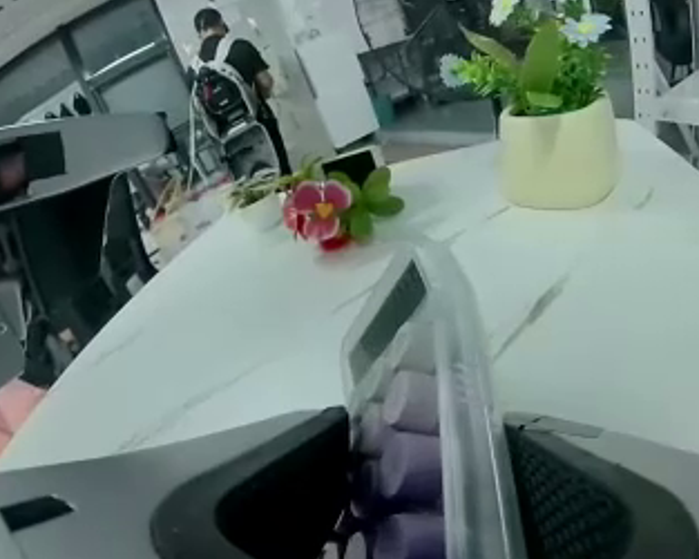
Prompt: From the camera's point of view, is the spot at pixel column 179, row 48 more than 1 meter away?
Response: yes

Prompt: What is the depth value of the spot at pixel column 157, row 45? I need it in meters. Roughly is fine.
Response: 2.7 meters

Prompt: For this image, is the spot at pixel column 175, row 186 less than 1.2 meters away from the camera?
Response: no

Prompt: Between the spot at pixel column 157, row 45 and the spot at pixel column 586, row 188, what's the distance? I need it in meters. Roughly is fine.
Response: 3.9 meters

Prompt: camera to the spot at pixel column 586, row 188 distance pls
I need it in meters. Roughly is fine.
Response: 0.2 meters

